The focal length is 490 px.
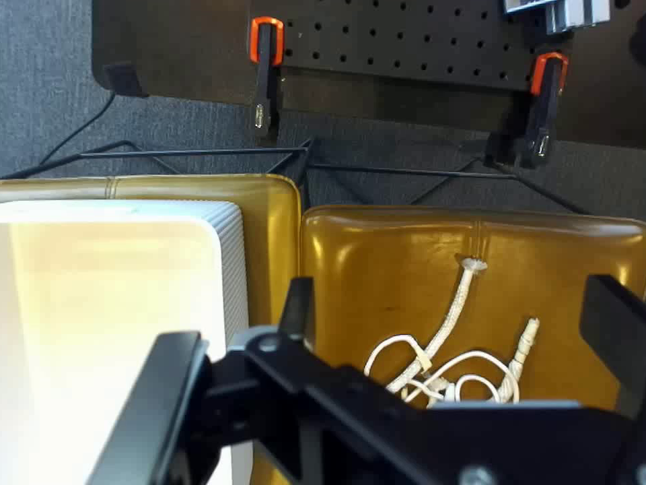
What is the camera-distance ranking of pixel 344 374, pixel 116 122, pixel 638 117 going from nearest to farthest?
1. pixel 344 374
2. pixel 638 117
3. pixel 116 122

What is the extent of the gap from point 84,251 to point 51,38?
0.952 meters

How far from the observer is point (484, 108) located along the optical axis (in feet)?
1.641

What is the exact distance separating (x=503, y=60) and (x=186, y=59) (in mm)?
324

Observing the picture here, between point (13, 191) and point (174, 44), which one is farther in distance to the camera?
point (13, 191)

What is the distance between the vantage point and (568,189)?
1.360 metres

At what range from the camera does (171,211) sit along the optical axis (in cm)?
50.8

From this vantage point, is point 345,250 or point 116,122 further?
point 116,122

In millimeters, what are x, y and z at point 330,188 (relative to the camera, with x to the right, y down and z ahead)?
(22, -143, 1326)

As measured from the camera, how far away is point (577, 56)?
18.76 inches

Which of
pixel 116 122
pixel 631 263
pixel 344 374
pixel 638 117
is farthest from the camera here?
pixel 116 122

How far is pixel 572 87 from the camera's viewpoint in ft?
1.582

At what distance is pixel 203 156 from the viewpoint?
1.312 meters

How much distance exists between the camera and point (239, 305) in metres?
0.535

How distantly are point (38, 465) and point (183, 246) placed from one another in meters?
0.342

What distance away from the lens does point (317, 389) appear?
0.096m

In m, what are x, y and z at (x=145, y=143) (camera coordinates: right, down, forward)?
(-0.455, -0.257, 1.318)

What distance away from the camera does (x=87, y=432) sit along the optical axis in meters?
0.643

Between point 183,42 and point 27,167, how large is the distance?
1.030m

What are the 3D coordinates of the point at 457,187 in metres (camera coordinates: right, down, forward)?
(0.368, -0.150, 1.320)

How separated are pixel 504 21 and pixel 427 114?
0.114 metres

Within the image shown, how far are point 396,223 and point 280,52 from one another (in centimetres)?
24.1
